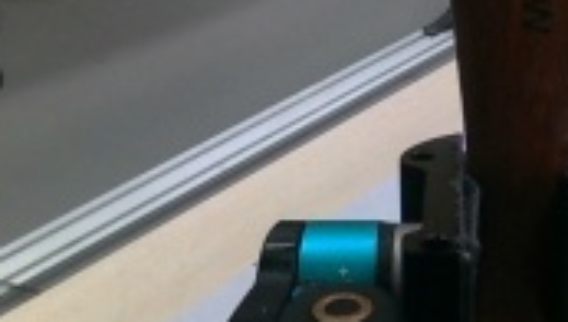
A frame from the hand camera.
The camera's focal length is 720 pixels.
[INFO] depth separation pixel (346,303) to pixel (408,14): 1.56m
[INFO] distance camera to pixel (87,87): 1.49m
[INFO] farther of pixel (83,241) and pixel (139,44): pixel (139,44)
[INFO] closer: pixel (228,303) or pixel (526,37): pixel (526,37)
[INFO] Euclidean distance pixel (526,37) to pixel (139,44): 1.54m
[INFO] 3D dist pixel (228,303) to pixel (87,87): 1.10m
